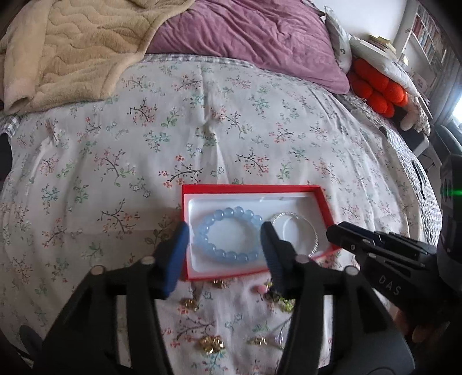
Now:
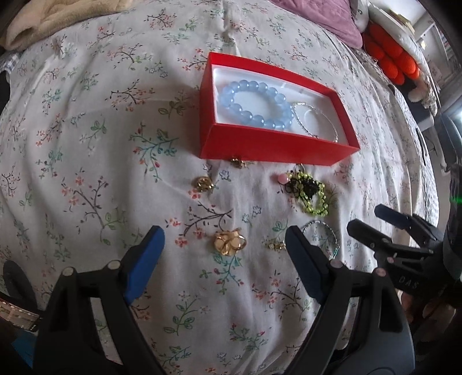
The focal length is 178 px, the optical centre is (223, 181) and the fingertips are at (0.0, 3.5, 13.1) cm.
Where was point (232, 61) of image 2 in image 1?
[207, 188]
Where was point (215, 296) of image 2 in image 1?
out of view
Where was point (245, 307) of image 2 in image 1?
out of view
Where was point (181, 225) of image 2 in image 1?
[174, 332]
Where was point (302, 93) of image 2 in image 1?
[283, 199]
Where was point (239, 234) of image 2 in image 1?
[222, 337]
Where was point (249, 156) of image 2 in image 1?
[229, 275]
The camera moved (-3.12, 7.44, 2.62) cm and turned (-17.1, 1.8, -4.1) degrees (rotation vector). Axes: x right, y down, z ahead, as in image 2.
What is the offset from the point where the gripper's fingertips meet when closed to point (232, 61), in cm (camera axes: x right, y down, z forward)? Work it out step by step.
Match in image 1: (207, 188)
Lens distortion: too large to triangulate
Estimated depth ≈ 14.9 cm
Right of the camera ≈ 0.9 cm
Down from the camera ≈ -12.2 cm
From the fingertips = (right, down, depth) − fingertips = (0.9, -12.2, 14.9) − (0.0, 3.5, 13.1) = (0.9, -15.7, 1.8) cm
Between the fingers? no
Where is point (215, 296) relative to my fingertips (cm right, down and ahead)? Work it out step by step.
Match in image 1: out of view, so can't triangulate
Estimated depth ≈ 13.0 cm
Right of the camera ≈ -0.7 cm
Down from the camera ≈ 9.8 cm
From the fingertips = (right, down, depth) − fingertips = (-0.7, 9.8, 13.0) − (0.0, 3.5, 13.1) = (-0.7, 6.3, -0.1) cm
Between the fingers? no
